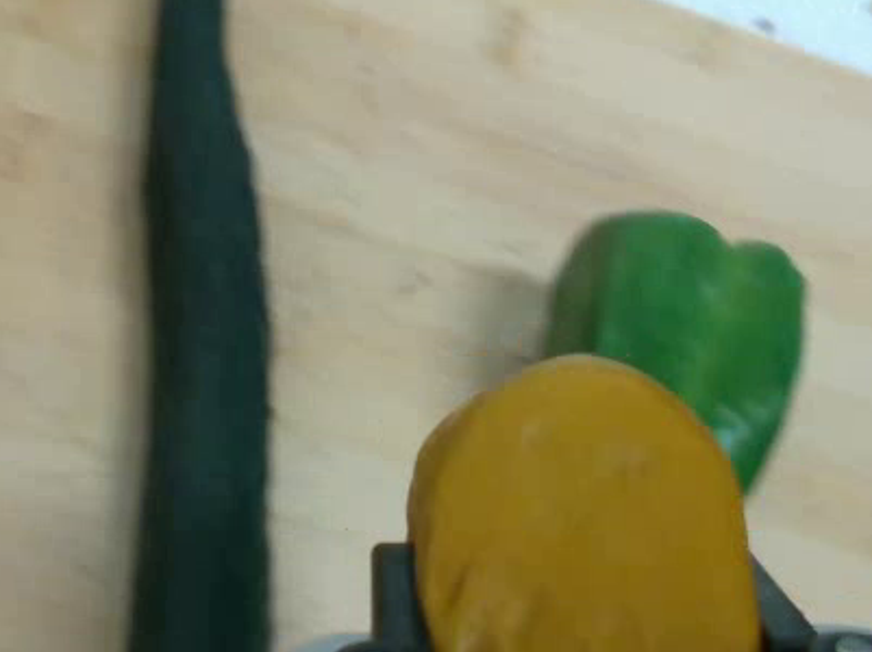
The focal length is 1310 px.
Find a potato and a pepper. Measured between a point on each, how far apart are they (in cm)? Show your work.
Potato: at (592, 570), depth ≈ 16.7 cm
Pepper: at (696, 329), depth ≈ 34.1 cm
Gap across the image ≈ 7.6 cm
Depth gap = 34.1 - 16.7 = 17.4 cm
Total distance = √(gap across the image² + depth gap²) = √(7.6² + 17.4²) = 19.0 cm
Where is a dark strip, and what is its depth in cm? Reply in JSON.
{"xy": [201, 372], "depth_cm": 34.8}
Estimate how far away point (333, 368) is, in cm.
38.8
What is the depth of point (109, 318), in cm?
38.2
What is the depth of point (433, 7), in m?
0.429
